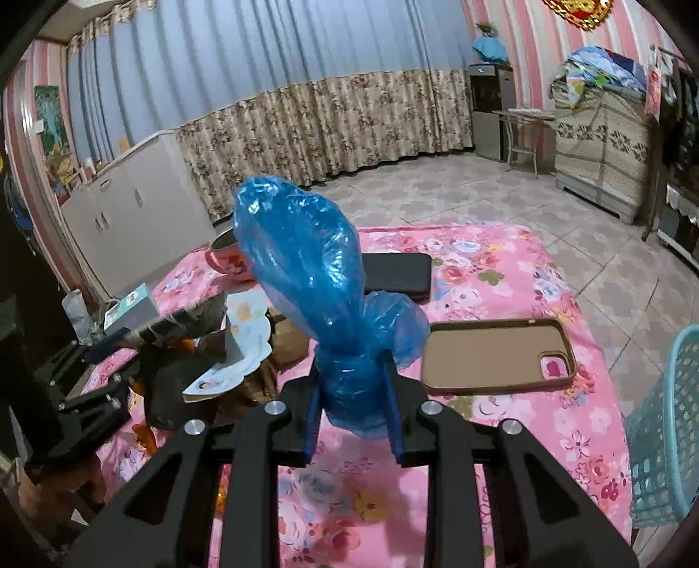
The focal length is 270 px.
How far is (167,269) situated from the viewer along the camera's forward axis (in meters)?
1.618

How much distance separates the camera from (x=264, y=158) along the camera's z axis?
2017 mm

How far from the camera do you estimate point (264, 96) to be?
1690mm

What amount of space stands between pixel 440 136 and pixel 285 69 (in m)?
1.650

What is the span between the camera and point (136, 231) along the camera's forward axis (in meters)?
1.361

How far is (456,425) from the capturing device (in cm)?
6.5

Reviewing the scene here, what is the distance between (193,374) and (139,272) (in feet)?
6.385

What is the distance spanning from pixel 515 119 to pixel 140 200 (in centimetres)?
303.0

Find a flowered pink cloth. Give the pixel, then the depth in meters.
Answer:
(503,271), 0.292 meters

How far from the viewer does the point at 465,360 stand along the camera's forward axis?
0.217m

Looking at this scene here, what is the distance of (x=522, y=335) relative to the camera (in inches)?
8.62

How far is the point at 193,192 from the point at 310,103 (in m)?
1.213

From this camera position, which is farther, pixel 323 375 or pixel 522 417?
pixel 522 417

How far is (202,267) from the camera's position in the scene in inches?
18.54

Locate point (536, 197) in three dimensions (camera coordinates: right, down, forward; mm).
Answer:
(1283, -617, 1457)

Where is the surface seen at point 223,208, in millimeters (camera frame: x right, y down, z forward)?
(-1098, -680, 2078)

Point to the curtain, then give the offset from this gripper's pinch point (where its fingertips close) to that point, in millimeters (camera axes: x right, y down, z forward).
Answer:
(332, 114), offset (-156, -1536, 1866)

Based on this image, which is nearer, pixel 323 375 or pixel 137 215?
pixel 323 375
